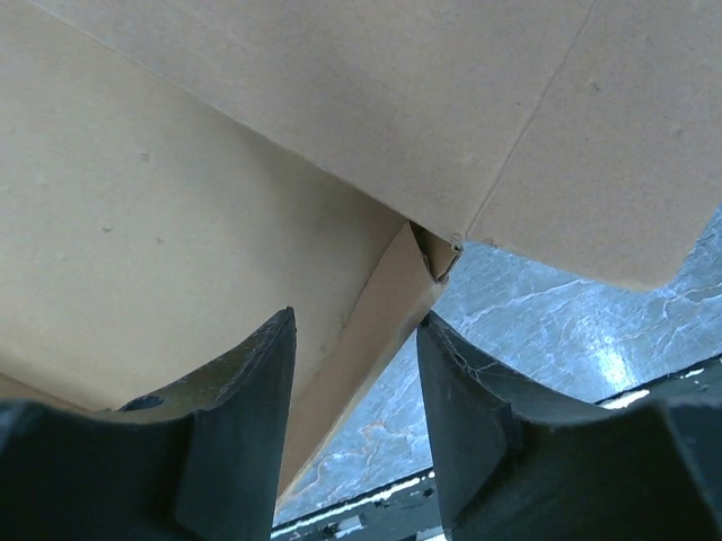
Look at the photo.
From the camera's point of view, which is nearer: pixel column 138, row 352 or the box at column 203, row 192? The box at column 203, row 192
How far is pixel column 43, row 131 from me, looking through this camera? 17.4 centimetres
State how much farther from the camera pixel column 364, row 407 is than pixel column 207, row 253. 3.0 centimetres
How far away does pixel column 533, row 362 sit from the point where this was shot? 20.7 centimetres
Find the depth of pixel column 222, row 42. 10.8 centimetres
